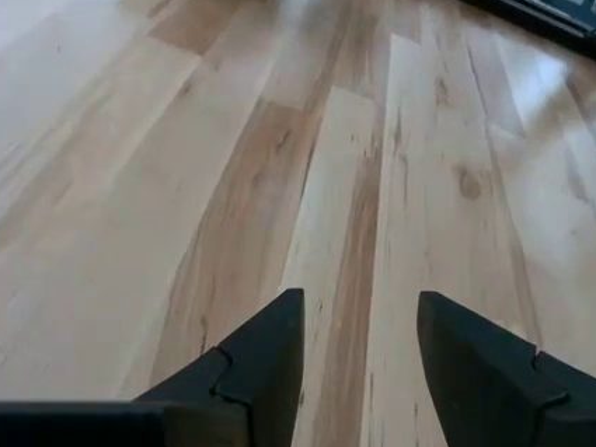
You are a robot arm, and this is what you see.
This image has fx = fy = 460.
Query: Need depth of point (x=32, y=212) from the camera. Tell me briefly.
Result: Roughly 19.6 centimeters.
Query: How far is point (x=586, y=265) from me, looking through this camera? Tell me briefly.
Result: Around 28.3 centimeters.
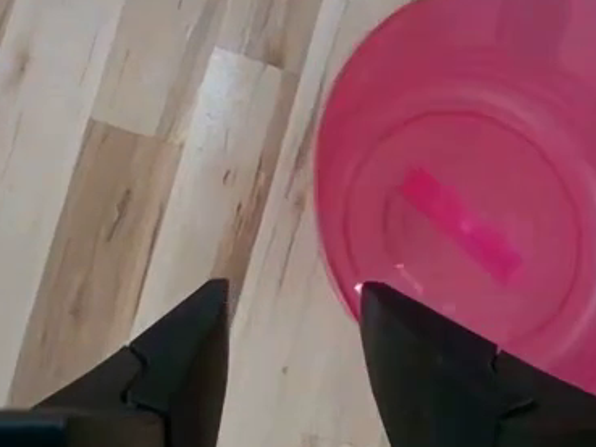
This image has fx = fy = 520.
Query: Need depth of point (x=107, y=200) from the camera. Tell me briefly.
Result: Roughly 23.1 centimeters.
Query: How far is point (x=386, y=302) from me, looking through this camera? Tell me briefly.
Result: Around 9.5 centimeters.
